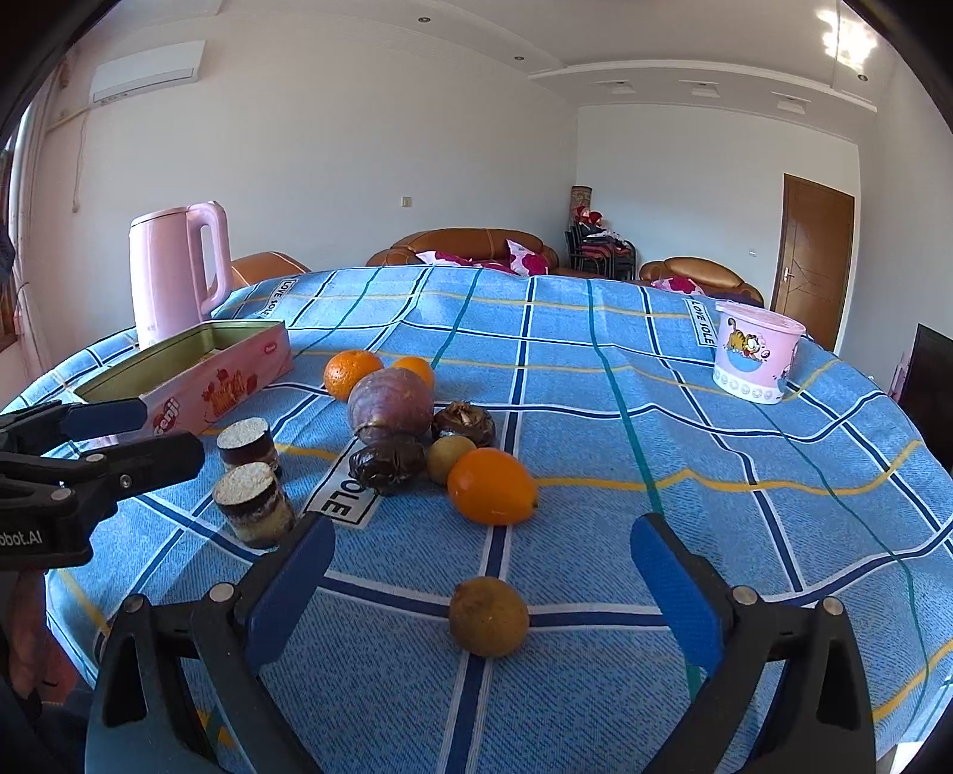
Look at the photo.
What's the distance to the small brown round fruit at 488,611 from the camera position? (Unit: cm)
Roughly 9.9 cm from the viewpoint.
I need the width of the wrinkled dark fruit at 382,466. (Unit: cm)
It measures about 2.4 cm.
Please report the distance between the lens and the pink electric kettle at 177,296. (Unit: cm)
It's about 37.3 cm away.
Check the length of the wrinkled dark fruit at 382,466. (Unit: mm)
Roughly 36 mm.
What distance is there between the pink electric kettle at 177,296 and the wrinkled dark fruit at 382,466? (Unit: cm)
I get 48.4 cm.
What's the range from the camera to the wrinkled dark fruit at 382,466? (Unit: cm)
Approximately 16.2 cm.
